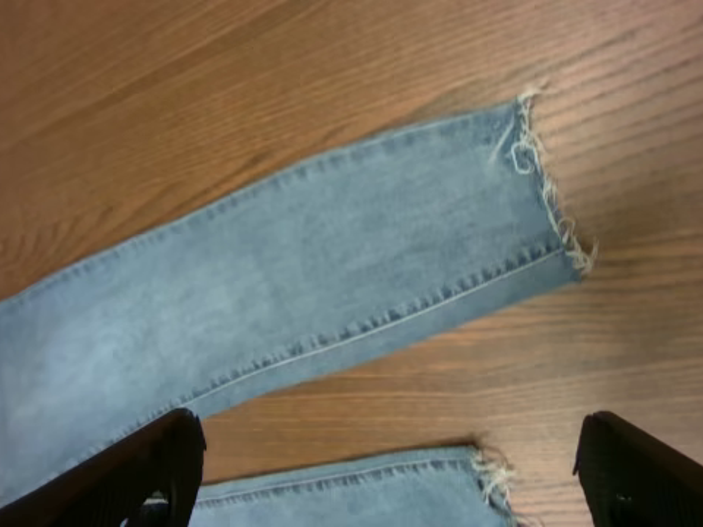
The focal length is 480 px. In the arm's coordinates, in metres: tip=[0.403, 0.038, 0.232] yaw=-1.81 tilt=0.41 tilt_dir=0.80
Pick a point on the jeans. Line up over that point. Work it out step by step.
Jeans: pixel (391, 239)
Going straight down, the gripper lands at: (517, 238)
Offset right in the image: about -0.089 m
Offset up in the image: about -0.007 m
Image right, in the arm's axes = (cos(yaw), sin(yaw)) = (cos(-1.81), sin(-1.81)) = (-0.237, -0.972)
Image up, in the arm's axes = (-sin(yaw), cos(yaw)) = (0.972, -0.237)
Move = offset right * image right + offset up * image up = -0.089 * (-0.237, -0.972) + (-0.007) * (0.972, -0.237) = (0.014, 0.088) m
Target = tip + move = (0.403, 0.038) + (0.014, 0.088) = (0.417, 0.126) m
Length of the move = sqrt(0.014^2 + 0.088^2) = 0.089 m
Lined up to begin with (within 0.02 m)? 0.089 >= 0.02, so no
